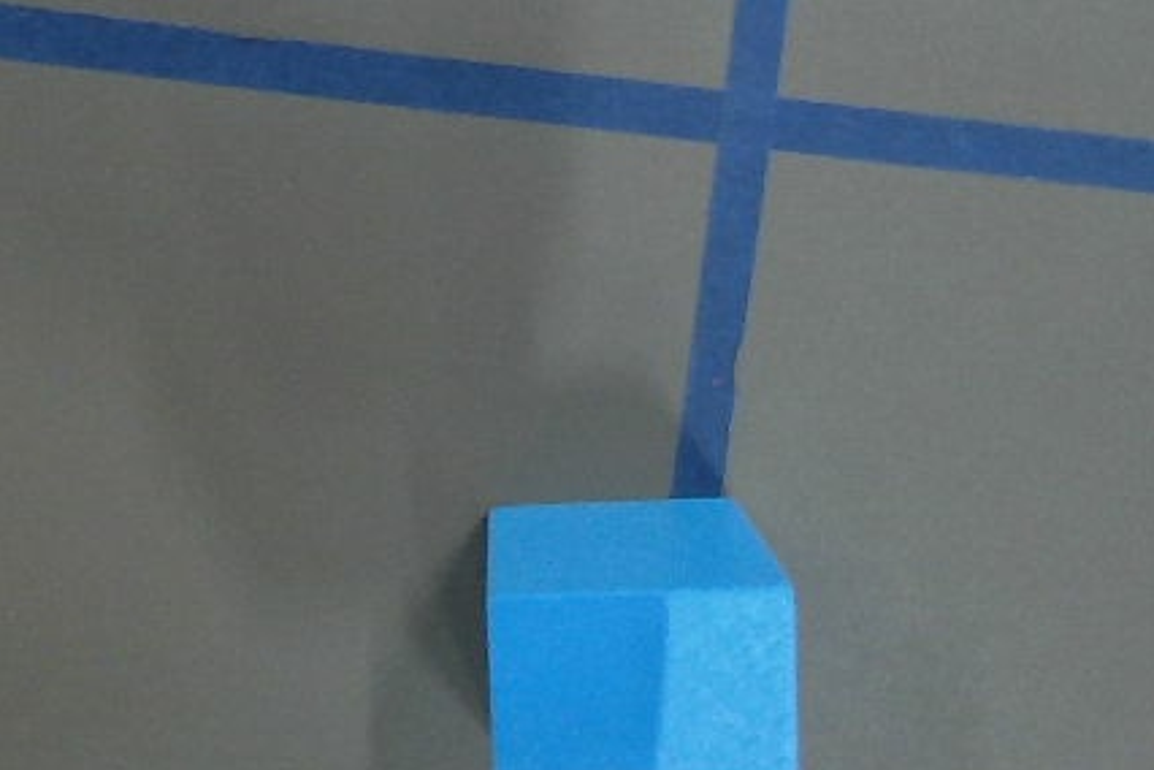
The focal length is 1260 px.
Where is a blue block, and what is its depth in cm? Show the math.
Location: (640, 616)
Edge pixels: (491, 650), (795, 650)
Size in the image = 795 − 491 = 304 px
Real size ≈ 4.6 cm
Depth = focal length × real size ÷ size in the image = 1260 × 4.6 ÷ 304 = 19.1 cm
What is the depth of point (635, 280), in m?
0.240
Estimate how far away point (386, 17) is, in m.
0.233
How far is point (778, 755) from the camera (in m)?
0.190
